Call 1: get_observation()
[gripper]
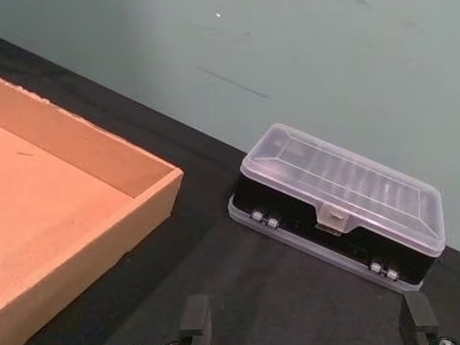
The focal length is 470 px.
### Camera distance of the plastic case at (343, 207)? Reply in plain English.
The plastic case at (343, 207) has a depth from the camera of 328 mm.

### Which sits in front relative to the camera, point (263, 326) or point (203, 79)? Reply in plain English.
The nearer to the camera, of point (263, 326) and point (203, 79), is point (263, 326).

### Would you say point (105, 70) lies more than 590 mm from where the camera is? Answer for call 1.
yes

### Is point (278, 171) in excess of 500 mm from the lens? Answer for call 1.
no

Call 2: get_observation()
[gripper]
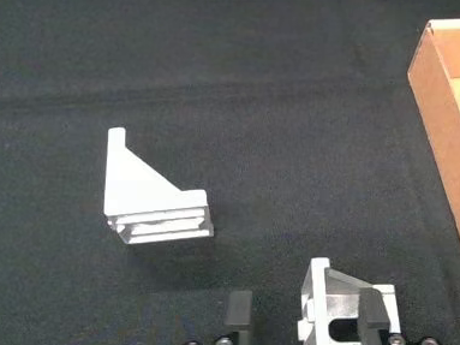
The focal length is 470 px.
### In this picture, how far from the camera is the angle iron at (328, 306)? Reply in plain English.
The depth at the angle iron at (328, 306) is 178 mm.

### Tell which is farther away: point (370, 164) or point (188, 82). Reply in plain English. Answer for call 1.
Of point (370, 164) and point (188, 82), the camera is farther from point (188, 82).

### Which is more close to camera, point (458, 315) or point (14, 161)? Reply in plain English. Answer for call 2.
Measured from the camera, the closer of point (458, 315) and point (14, 161) is point (458, 315).

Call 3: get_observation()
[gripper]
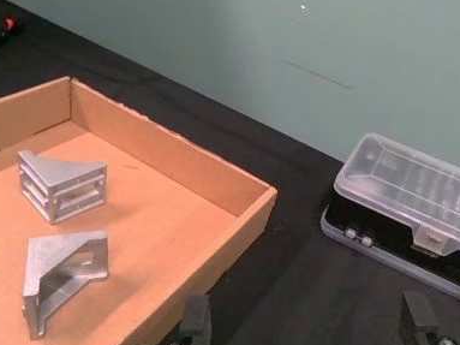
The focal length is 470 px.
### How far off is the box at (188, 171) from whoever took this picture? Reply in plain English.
Judging by eye, the box at (188, 171) is 364 mm from the camera.

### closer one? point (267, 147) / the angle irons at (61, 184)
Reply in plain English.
Between point (267, 147) and the angle irons at (61, 184), the lens is nearest to the angle irons at (61, 184).

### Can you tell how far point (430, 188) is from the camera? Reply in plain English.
The z-distance from the camera to point (430, 188) is 346 mm.

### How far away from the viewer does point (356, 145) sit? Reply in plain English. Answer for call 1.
Point (356, 145) has a depth from the camera of 680 mm.

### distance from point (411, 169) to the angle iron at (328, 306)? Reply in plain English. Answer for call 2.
A string stretched from point (411, 169) to the angle iron at (328, 306) would measure 92 mm.

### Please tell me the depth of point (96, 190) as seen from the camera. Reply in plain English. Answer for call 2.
The z-distance from the camera to point (96, 190) is 231 mm.

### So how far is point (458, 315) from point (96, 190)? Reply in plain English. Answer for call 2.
Straight-line distance, point (458, 315) to point (96, 190): 172 mm.

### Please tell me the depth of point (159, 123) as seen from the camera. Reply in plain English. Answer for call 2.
Along the camera's viewing axis, point (159, 123) is 248 mm out.

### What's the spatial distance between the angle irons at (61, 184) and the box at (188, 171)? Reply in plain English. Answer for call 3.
As the crow flies, the angle irons at (61, 184) to the box at (188, 171) is 94 mm.

